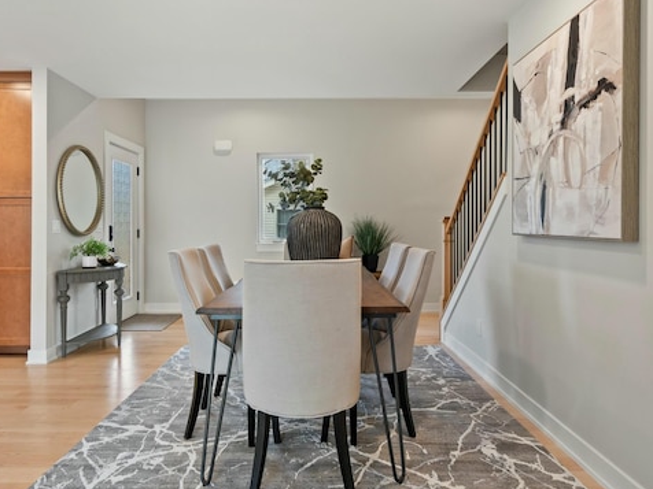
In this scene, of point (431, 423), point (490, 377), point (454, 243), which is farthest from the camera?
point (454, 243)

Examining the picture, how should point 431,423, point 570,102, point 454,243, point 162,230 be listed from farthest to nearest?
1. point 162,230
2. point 454,243
3. point 431,423
4. point 570,102

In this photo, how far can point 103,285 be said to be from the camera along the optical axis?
474 centimetres

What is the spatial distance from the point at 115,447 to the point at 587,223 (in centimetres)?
250

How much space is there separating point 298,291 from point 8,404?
2416 millimetres

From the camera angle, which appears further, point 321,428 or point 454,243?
point 454,243

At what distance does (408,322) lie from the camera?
2.52 metres

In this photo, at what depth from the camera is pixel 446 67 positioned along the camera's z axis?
3951 mm

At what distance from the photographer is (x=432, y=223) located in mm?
6104

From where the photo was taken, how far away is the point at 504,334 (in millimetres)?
3172

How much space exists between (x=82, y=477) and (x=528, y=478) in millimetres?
1975

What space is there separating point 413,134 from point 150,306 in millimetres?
4111

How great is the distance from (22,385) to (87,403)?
2.35 feet

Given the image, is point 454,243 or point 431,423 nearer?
point 431,423

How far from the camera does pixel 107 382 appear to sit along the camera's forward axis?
3.40 m

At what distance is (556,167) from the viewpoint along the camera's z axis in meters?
2.34

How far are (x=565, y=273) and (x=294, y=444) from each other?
161 cm

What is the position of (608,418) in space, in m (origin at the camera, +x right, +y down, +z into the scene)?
(1.20, 0.74, 2.07)

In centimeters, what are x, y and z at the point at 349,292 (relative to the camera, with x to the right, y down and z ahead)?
(9, 19, 185)

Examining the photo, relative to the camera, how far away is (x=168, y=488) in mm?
2008

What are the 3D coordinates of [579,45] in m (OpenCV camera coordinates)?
(1.13, -0.89, 2.14)

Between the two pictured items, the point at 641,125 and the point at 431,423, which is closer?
the point at 641,125

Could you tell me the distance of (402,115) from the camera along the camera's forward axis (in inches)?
239
